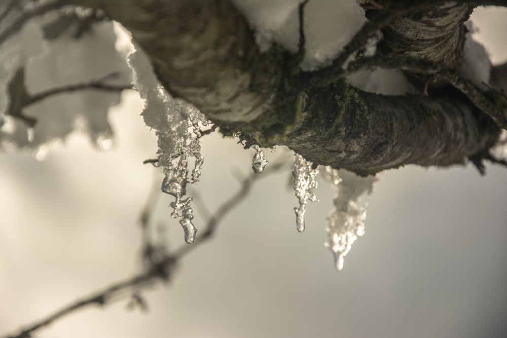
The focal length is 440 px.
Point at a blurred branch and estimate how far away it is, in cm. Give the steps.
Pixel: (31, 99)
Endpoints: (10, 100), (131, 84)
Size in the image = sqrt((131 - 10)^2 + (100 - 84)^2) = 122 px
Physical size: about 11.3 cm
Distance from the camera = focal length * physical size / size in the image = 440 * 11.3 / 122 = 40.8 cm
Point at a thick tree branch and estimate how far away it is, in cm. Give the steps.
Pixel: (387, 130)
Endpoints: (293, 129), (498, 132)
Size in the image = sqrt((498 - 293)^2 + (132 - 129)^2) = 205 px
Physical size: about 11.5 cm
Distance from the camera = focal length * physical size / size in the image = 440 * 11.5 / 205 = 24.7 cm
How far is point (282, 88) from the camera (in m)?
0.191
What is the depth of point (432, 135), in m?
0.268
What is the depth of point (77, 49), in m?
0.491
